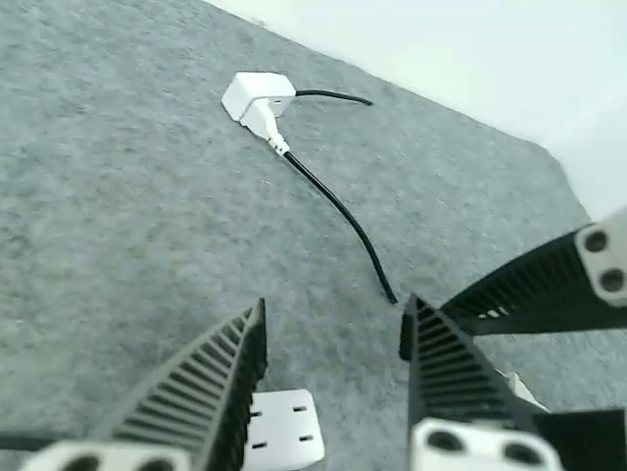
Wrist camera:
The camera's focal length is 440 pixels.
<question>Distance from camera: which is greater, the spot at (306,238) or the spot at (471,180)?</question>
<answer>The spot at (471,180)</answer>
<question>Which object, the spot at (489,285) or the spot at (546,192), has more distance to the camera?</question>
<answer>The spot at (546,192)</answer>
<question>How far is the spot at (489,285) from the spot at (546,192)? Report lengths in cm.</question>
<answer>Roughly 50.3 cm</answer>
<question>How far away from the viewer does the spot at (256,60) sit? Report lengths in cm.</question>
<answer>Roughly 36.9 cm</answer>
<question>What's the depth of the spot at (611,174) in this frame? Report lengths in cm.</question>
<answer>Roughly 61.5 cm</answer>
